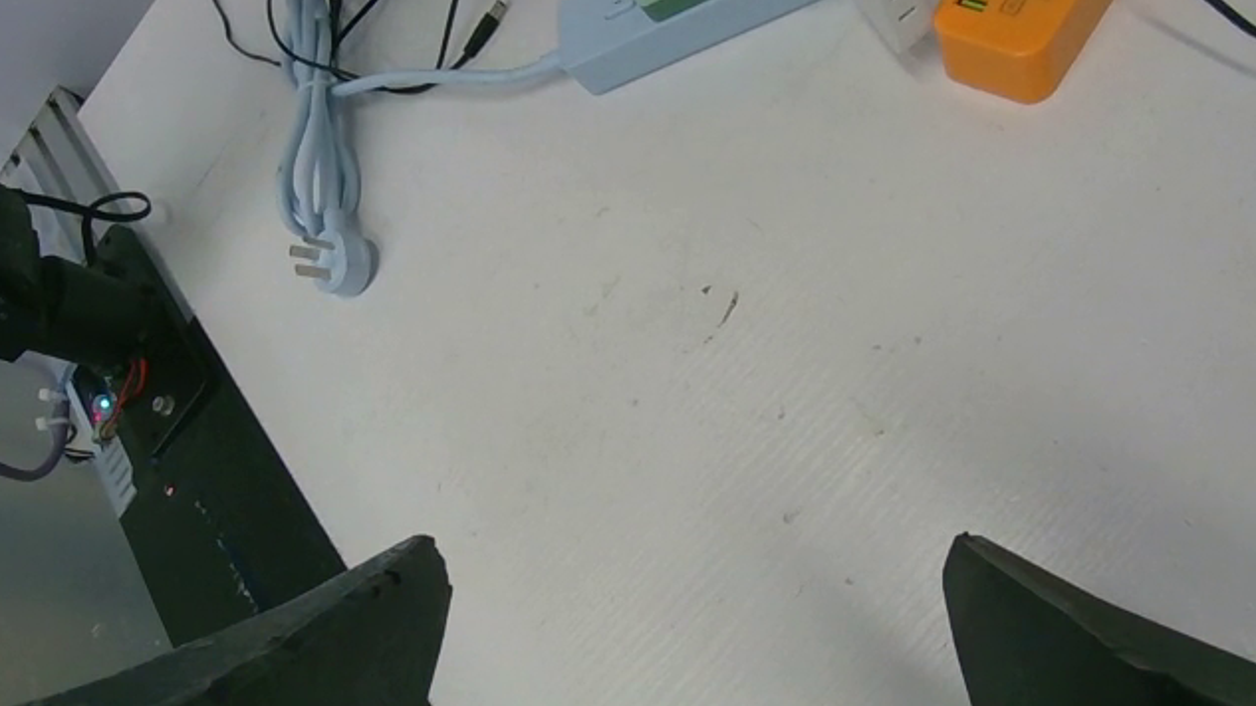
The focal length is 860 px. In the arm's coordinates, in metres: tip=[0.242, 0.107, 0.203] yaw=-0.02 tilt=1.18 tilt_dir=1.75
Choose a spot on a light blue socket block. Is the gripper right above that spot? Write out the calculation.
Light blue socket block: at (620, 46)
Spot straight below the gripper: (923, 616)
Offset right in the image ≈ -0.117 m
Offset up in the image ≈ 0.267 m
Image right, in the arm's axes = (cos(yaw), sin(yaw)) = (cos(-0.02), sin(-0.02)) = (1.000, -0.020)
Image up, in the arm's axes = (-sin(yaw), cos(yaw)) = (0.020, 1.000)
Move = offset right * image right + offset up * image up = -0.117 * (1.000, -0.020) + 0.267 * (0.020, 1.000) = (-0.112, 0.269) m
Target = tip + move = (0.242, 0.107) + (-0.112, 0.269) = (0.130, 0.376) m
Distance to move = sqrt((-0.112)^2 + 0.269^2) = 0.291 m
Lined up (within 0.02 m)? 0.291 >= 0.02, so no
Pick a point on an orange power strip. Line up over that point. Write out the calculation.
Orange power strip: at (1016, 16)
Spot straight below the gripper: (923, 616)
Offset right in the image ≈ 0.056 m
Offset up in the image ≈ 0.209 m
Image right, in the arm's axes = (cos(yaw), sin(yaw)) = (cos(-0.02), sin(-0.02)) = (1.000, -0.020)
Image up, in the arm's axes = (-sin(yaw), cos(yaw)) = (0.020, 1.000)
Move = offset right * image right + offset up * image up = 0.056 * (1.000, -0.020) + 0.209 * (0.020, 1.000) = (0.060, 0.208) m
Target = tip + move = (0.242, 0.107) + (0.060, 0.208) = (0.302, 0.315) m
Distance to move = sqrt(0.060^2 + 0.208^2) = 0.216 m
Already lined up (within 0.02 m)? 0.216 >= 0.02, so no
